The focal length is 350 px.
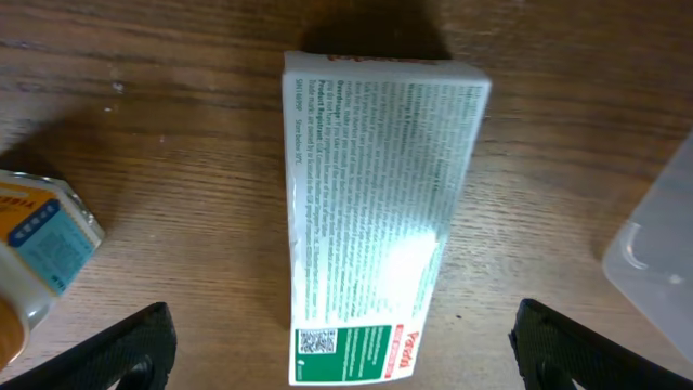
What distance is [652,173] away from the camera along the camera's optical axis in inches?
5.42

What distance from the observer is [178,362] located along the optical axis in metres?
0.16

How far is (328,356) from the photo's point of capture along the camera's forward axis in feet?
0.43

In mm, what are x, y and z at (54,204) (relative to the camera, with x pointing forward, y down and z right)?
(102, 2, -86)

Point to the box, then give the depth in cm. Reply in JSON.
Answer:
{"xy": [373, 217], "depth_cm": 10.1}

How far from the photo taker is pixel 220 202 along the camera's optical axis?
0.12m

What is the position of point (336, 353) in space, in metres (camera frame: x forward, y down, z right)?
(0.130, 0.059, -0.004)

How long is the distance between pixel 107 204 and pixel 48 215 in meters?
0.02

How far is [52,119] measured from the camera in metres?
0.10

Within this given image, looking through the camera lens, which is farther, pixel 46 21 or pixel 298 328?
pixel 298 328

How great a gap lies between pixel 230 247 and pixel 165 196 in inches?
1.16

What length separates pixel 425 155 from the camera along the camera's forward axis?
0.09m

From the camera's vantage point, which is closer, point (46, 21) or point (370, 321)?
point (46, 21)

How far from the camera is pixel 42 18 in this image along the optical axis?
0.09 metres

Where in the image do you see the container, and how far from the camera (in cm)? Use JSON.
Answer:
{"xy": [655, 255], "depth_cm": 15.9}

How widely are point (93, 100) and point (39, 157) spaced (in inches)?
1.08

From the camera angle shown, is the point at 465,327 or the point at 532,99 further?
the point at 465,327

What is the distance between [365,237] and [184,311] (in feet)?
0.30

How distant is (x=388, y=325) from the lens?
0.412 ft
